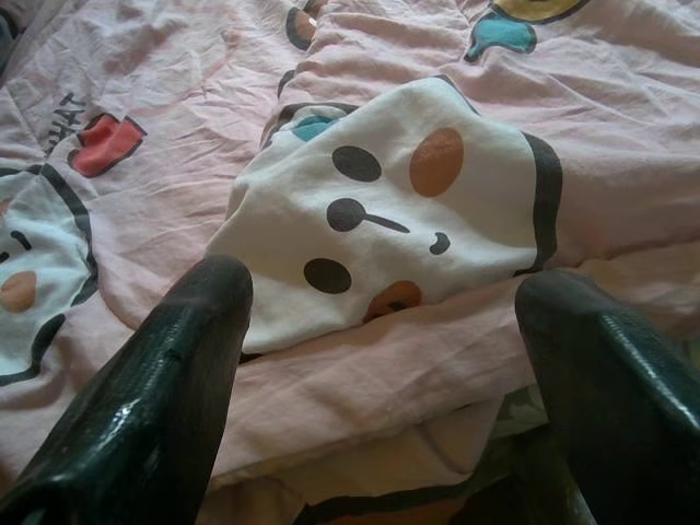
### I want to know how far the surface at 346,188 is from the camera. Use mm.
Approximately 215mm

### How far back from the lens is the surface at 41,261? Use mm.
Approximately 309mm

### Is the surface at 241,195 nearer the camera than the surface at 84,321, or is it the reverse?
The surface at 241,195

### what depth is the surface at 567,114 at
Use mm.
Approximately 229mm

